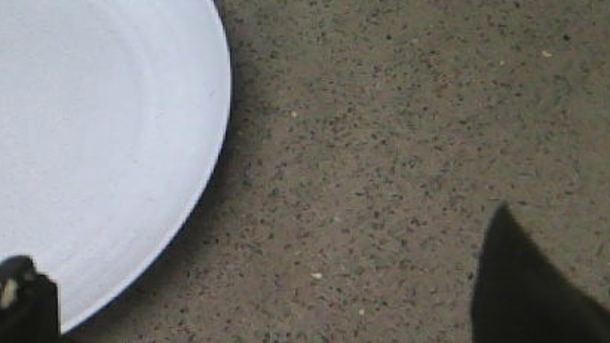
[INFO] fingertips → the plate @ (5, 69): 23.1 cm
